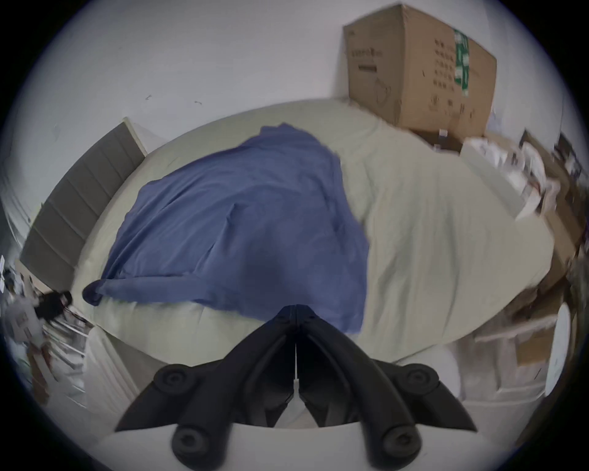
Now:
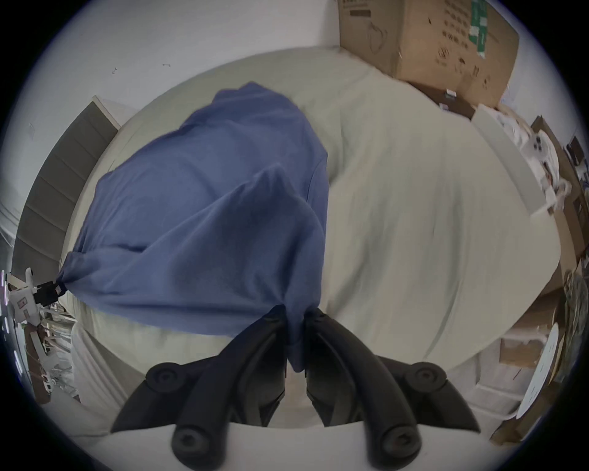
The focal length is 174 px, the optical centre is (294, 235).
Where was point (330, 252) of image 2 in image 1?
[377, 246]
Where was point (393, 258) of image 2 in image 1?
[414, 248]
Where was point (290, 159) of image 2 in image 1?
[339, 192]
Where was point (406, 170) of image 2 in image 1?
[414, 197]
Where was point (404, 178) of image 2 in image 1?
[414, 202]
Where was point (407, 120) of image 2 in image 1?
[411, 162]
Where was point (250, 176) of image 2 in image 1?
[314, 202]
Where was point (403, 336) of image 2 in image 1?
[432, 295]
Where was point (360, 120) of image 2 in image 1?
[379, 165]
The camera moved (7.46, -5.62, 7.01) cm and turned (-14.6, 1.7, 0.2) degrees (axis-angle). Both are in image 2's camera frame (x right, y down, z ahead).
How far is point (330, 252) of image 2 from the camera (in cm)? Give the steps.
Same point in image 1: (377, 246)
Lens distortion: too large to triangulate
Depth: about 15.0 cm
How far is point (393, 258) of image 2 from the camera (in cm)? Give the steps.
Same point in image 1: (414, 248)
Lens distortion: too large to triangulate
Depth: about 14.0 cm
